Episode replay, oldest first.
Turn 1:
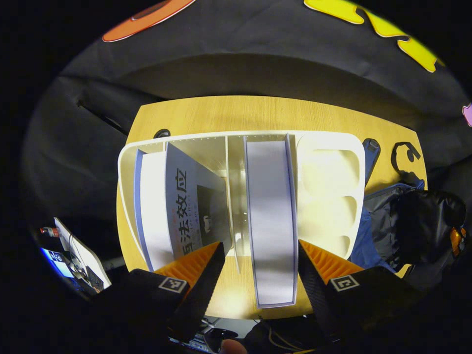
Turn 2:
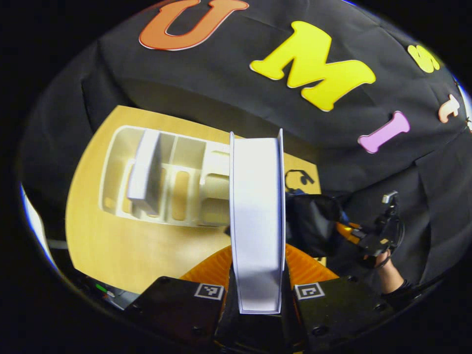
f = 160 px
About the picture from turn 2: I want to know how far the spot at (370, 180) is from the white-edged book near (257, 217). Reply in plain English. Straight-line distance, the spot at (370, 180) to the white-edged book near (257, 217): 1.032 m.
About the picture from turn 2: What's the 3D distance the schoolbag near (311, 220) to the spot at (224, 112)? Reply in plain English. distance from the schoolbag near (311, 220) to the spot at (224, 112) is roughly 0.541 m
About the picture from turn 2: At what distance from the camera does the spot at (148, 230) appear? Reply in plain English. The distance from the camera to the spot at (148, 230) comes out to 0.416 m.
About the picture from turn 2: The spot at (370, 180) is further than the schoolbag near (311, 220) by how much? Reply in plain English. How much farther the spot at (370, 180) is than the schoolbag near (311, 220) from the camera: 0.276 m.
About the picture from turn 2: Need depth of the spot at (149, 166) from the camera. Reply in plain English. By my estimate, the spot at (149, 166) is 0.259 m from the camera.
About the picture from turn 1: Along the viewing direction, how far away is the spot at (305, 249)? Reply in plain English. The spot at (305, 249) is at a depth of 0.110 m.
